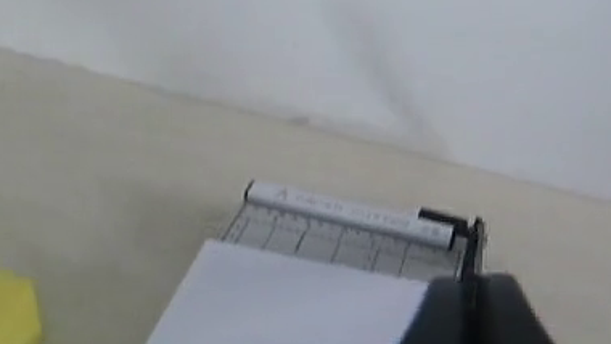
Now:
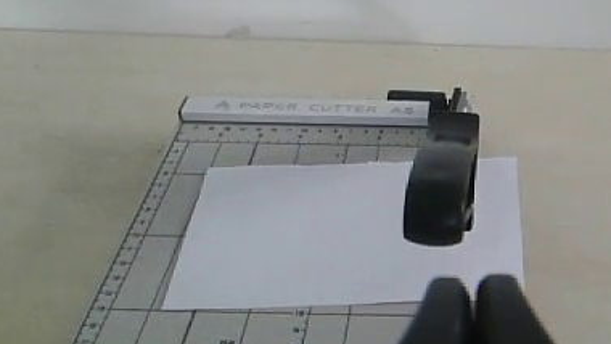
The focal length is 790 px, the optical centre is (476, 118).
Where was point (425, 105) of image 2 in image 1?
[449, 229]
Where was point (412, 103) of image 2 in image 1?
[439, 226]
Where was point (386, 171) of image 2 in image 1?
[406, 281]
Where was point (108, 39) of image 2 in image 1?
[190, 105]
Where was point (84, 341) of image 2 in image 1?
out of view
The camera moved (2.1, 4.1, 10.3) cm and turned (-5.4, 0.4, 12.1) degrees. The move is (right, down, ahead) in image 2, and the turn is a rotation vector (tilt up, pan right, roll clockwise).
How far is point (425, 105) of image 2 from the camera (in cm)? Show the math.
Same point in image 1: (449, 229)
Lens distortion: small
Corrected for the turn = (449, 229) rotated by (5.4, -0.4, -12.1) degrees = (460, 158)
Disparity in y = 158 − 105 = 53 px
Pixels from centre = 158 − 118 = 40 px
Depth = (focal length × move down − pixels from centre × move ahead) ÷ disparity = (790 × 4.1 − 40 × 10.3) ÷ 53 = (3239 − 412) ÷ 53 = 2827 ÷ 53 = 53.3 cm
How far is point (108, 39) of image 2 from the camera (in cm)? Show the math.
Same point in image 1: (190, 105)
Lens distortion: small
Corrected for the turn = (190, 105) rotated by (5.4, -0.4, -12.1) degrees = (179, 92)
Disparity in x = 179 − 108 = 71 px
Pixels from centre = 179 − 476 = -297 px
Depth = (focal length × move right − pixels from centre × move ahead) ÷ disparity = (790 × 2.1 − (-297) × 10.3) ÷ 71 = (1659 − (-3059.1)) ÷ 71 = 4718.1 ÷ 71 = 66.5 cm
